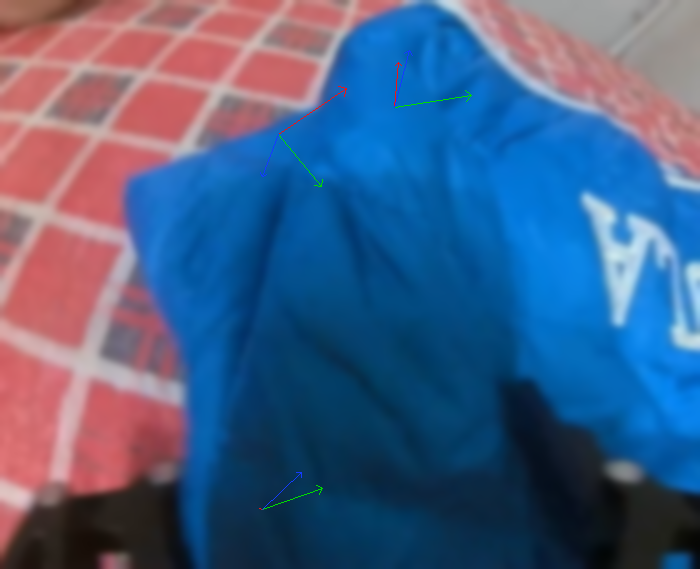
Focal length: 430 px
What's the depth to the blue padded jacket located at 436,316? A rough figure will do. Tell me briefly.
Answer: Around 11cm.
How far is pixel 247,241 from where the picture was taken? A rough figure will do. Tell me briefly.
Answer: Maybe 12cm.
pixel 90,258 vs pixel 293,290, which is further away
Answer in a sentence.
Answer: It would be pixel 90,258.
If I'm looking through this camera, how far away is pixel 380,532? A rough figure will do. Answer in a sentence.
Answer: Pixel 380,532 sits about 8cm away.
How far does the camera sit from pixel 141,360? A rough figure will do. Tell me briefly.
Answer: 13cm.
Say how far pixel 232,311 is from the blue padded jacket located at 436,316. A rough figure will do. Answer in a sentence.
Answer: I get 6cm.
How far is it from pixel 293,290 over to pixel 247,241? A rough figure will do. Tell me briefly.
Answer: Roughly 2cm.
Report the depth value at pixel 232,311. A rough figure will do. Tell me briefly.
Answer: Roughly 11cm.
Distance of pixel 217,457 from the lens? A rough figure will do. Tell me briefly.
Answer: Close to 9cm.
